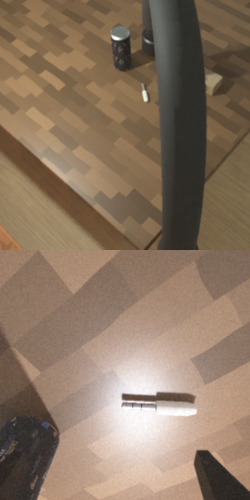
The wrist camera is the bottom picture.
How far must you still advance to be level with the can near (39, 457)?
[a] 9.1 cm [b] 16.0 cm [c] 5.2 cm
[c]
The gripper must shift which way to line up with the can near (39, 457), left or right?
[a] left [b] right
[a]
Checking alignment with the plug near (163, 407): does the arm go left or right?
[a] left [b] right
[b]
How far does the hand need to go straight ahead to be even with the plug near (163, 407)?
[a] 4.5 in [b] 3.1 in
[b]
